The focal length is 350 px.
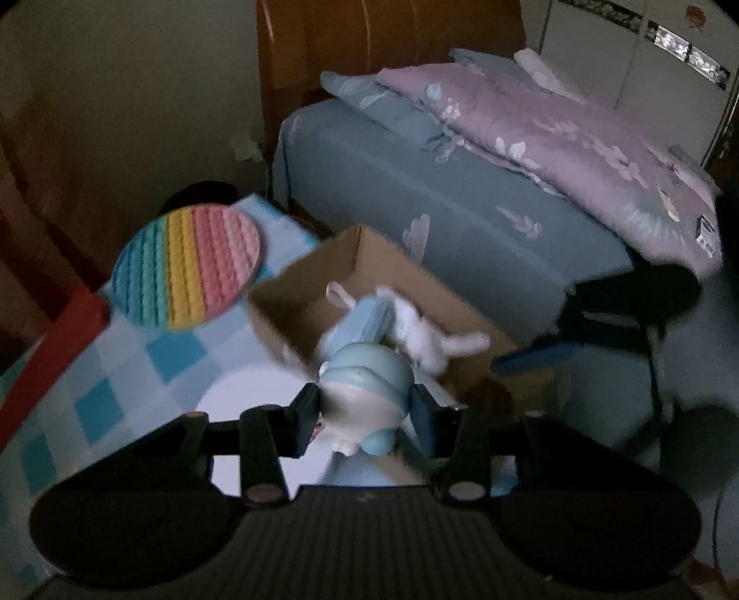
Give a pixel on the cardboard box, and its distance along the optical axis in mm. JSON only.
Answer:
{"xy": [360, 249], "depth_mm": 337}

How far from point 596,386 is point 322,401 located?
2.127ft

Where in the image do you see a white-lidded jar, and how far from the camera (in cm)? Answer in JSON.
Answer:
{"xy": [244, 393], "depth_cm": 21.1}

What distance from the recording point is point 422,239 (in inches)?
29.17

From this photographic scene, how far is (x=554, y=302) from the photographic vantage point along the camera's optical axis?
1.859ft

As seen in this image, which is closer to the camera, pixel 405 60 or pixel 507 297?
pixel 507 297

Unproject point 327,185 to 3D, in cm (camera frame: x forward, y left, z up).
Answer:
(88.4, 10.7, 33.2)

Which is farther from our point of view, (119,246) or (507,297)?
(119,246)

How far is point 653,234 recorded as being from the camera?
52.7 centimetres

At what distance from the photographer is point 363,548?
0.143 feet

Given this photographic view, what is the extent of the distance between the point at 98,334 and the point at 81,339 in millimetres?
22

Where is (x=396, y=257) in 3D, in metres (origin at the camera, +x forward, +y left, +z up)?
(0.303, -0.026, 0.045)

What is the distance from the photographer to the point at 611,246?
608 millimetres

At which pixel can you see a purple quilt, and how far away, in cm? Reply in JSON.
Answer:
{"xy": [554, 124], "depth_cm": 70.3}

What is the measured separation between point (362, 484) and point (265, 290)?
172 mm

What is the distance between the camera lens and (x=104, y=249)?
2.037 ft

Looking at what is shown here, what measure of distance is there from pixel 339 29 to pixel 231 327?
3.237ft

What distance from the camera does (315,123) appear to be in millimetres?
826

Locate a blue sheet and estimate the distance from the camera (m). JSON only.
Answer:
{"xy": [443, 203], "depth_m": 0.654}

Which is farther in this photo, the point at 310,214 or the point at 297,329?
the point at 310,214

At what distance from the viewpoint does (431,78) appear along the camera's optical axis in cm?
73.7
